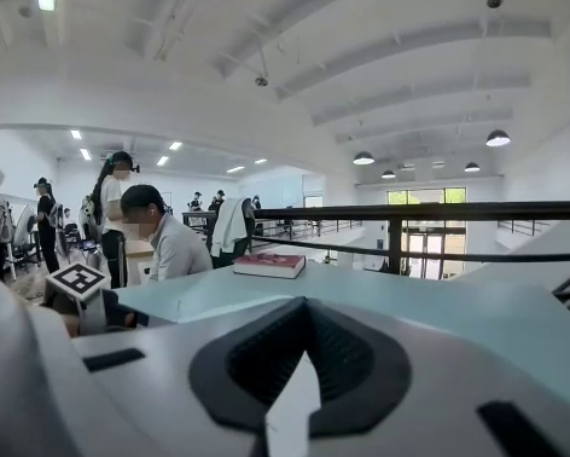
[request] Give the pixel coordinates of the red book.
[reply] <271, 262>
